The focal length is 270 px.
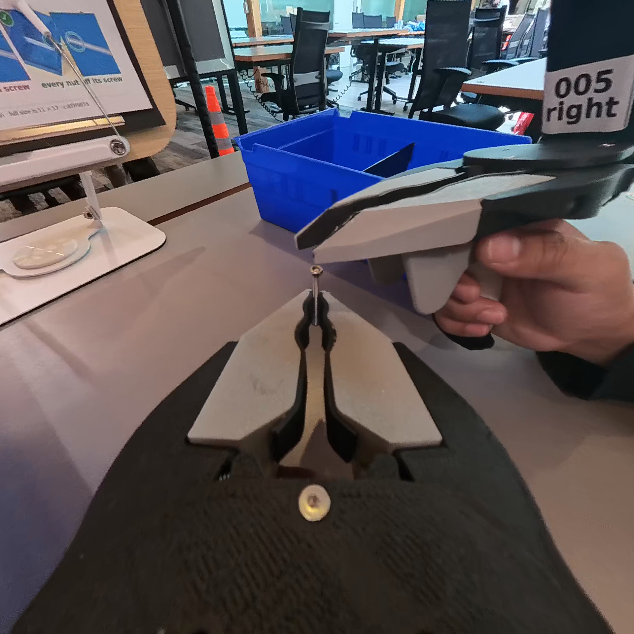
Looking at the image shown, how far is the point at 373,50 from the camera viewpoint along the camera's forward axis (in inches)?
130.11

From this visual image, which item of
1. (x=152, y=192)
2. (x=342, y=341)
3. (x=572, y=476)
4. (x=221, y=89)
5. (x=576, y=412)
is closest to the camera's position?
(x=342, y=341)

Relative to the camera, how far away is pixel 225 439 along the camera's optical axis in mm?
64

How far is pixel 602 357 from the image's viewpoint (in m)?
0.176

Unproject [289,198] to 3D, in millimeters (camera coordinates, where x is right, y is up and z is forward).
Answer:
(-33, 144, 324)

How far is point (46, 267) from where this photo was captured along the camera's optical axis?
0.300 meters

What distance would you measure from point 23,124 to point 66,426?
22.9cm

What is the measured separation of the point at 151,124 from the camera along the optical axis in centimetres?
25.6

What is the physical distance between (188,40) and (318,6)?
268.37 inches

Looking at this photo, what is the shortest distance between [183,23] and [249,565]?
0.863m

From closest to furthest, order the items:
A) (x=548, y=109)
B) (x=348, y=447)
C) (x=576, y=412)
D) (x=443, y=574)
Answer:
(x=443, y=574)
(x=348, y=447)
(x=548, y=109)
(x=576, y=412)

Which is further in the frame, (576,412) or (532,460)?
(576,412)

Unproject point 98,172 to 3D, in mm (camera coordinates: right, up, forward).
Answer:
(-2033, 1341, 2476)

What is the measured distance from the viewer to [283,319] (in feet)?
0.353

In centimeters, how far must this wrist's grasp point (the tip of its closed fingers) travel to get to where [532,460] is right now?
18.1

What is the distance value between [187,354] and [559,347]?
0.910ft

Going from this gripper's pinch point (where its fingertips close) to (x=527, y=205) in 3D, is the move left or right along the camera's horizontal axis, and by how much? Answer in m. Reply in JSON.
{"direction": "right", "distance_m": 0.078}

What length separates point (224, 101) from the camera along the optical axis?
4032 mm

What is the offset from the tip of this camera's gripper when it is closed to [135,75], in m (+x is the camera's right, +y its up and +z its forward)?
(-0.161, 0.201, 0.084)

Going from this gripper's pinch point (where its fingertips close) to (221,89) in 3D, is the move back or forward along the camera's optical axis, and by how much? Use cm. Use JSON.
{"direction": "forward", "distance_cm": 384.5}

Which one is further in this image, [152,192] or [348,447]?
[152,192]

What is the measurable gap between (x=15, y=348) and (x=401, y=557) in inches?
13.43

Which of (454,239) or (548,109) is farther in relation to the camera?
(548,109)

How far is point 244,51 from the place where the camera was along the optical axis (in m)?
2.319

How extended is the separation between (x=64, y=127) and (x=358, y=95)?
5519mm

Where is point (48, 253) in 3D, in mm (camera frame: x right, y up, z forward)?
(-315, 74, 312)

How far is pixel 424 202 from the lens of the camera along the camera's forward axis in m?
0.105
